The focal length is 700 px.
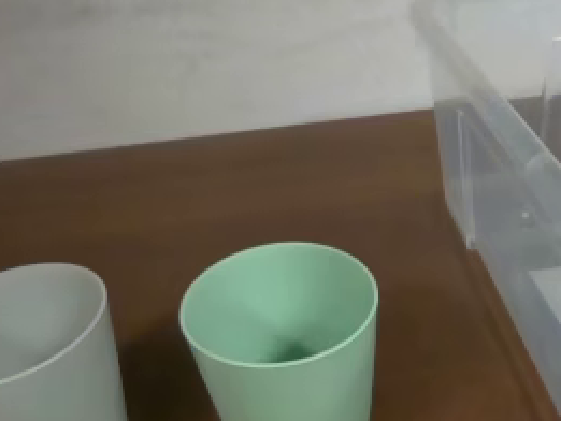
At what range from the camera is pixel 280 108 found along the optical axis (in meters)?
0.63

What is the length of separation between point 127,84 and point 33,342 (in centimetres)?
33.5

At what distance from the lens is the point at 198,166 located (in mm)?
583

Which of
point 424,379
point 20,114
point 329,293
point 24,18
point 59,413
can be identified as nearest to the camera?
point 59,413

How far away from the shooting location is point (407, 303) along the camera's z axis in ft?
1.28

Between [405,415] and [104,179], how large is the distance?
1.164 ft

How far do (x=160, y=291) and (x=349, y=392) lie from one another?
20.3cm

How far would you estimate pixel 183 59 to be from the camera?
0.61m

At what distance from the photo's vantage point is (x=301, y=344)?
326 mm

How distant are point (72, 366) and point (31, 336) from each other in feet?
0.23

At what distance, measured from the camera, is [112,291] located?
0.44 meters

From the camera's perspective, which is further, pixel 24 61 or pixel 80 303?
pixel 24 61

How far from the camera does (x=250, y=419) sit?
0.858 feet

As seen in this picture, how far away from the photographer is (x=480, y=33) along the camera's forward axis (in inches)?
15.56

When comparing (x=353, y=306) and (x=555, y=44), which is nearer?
(x=353, y=306)

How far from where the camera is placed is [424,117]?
60.9cm

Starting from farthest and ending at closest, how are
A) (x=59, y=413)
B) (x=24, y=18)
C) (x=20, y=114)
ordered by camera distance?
(x=20, y=114) > (x=24, y=18) > (x=59, y=413)

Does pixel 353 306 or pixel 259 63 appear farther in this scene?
pixel 259 63

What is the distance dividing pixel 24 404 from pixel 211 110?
40.2cm

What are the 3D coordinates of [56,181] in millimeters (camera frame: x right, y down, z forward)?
(-182, -24, 595)

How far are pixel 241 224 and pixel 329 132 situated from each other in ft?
0.51

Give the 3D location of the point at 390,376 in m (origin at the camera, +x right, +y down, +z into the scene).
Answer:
(0.055, 0.083, 0.343)

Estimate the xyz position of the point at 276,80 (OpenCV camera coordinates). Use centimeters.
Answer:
(-0.2, -11.4, 61.6)
